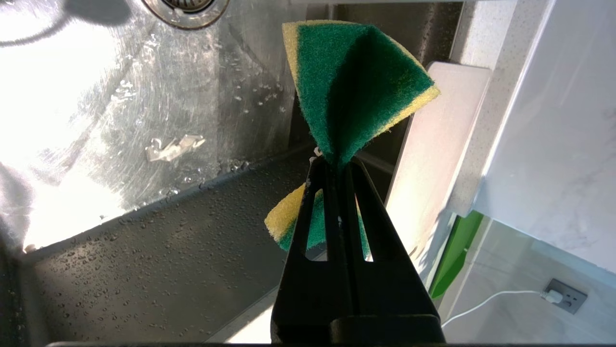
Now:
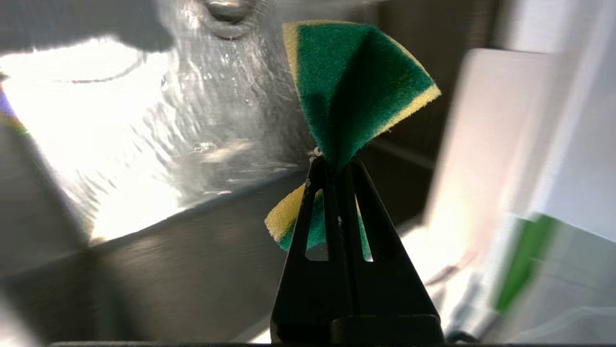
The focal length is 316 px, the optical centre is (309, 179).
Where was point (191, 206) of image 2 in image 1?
[137, 208]
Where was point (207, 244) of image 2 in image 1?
[158, 248]
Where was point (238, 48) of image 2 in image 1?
[195, 40]
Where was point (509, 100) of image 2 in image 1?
[457, 109]
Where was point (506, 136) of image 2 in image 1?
[453, 143]
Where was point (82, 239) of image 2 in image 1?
[8, 247]
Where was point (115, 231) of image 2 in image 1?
[49, 235]
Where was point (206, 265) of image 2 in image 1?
[158, 272]
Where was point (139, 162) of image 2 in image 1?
[79, 160]
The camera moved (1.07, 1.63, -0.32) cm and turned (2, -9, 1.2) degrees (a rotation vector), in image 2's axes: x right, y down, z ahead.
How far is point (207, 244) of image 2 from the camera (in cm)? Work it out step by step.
In image 1: (158, 248)
Lens distortion: small
With the camera's turn undone = (158, 248) rotated by (-2, 9, -1.2) degrees = (216, 258)
Disparity in y = 258 - 244 = 14 px
Pixels from centre = 258 - 179 = 79 px
Depth = (focal length * move down - pixels from centre * move ahead) / disparity = (316 * 1.63 - 79 * (-0.32)) / 14 = (515.08 - (-25.28)) / 14 = 540.36 / 14 = 38.6 cm
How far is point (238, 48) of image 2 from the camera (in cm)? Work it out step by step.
In image 1: (195, 40)
Lens distortion: small
With the camera's turn undone = (195, 40) rotated by (-2, 9, -1.2) degrees = (247, 60)
Disparity in y = 60 - 48 = 12 px
Pixels from centre = 60 - 179 = -119 px
Depth = (focal length * move down - pixels from centre * move ahead) / disparity = (316 * 1.63 - (-119) * (-0.32)) / 12 = (515.08 - 38.08) / 12 = 477 / 12 = 39.8 cm
